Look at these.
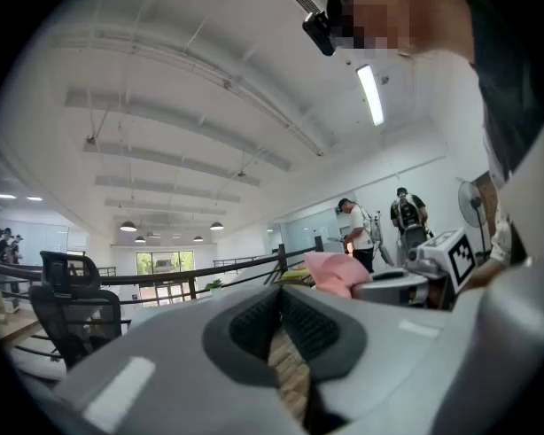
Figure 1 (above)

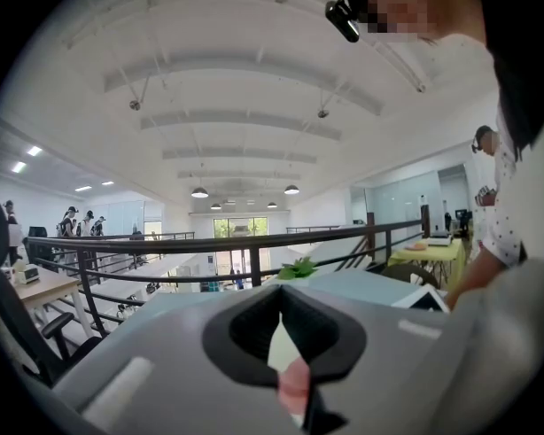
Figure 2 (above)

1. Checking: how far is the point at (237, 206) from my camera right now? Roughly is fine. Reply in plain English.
By my estimate, the point at (237, 206) is 6.8m from the camera.
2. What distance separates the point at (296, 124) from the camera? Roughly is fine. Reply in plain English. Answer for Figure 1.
Looking through the camera, the point at (296, 124) is about 2.3m away.
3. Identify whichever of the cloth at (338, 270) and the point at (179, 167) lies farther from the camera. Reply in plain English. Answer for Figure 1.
For the cloth at (338, 270) versus the point at (179, 167), the deeper object is the point at (179, 167).
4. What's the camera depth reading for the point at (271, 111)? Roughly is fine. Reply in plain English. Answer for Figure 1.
Measured from the camera, the point at (271, 111) is 2.2m away.
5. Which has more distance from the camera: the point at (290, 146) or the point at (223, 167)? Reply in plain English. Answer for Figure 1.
When the point at (223, 167) and the point at (290, 146) are compared by camera distance, the farther is the point at (223, 167).
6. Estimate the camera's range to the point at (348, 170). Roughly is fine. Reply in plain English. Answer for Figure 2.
The point at (348, 170) lies at roughly 3.9m from the camera.
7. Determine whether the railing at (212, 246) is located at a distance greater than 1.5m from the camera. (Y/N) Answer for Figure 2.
N
